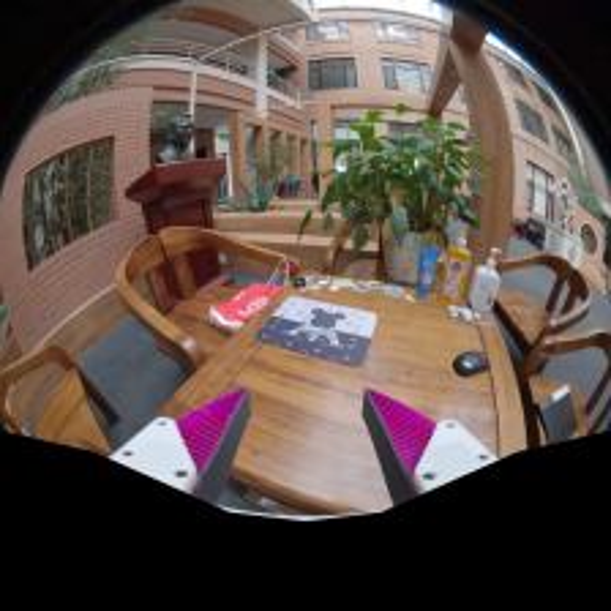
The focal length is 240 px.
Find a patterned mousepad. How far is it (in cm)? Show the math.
Location: (320, 331)
Edge pixels: (270, 316), (368, 341)
Size in pixels = √((368 - 270)² + (341 - 316)²) = 101 px
Actual size ≈ 24.9 cm
Distance from the camera = focal length · actual size / size in pixels = 240 · 24.9 / 101 = 59.2 cm
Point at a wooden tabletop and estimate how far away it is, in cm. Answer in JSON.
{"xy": [328, 410], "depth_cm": 36.9}
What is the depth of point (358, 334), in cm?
54.0
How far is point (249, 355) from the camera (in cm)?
48.9
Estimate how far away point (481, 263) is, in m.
1.43
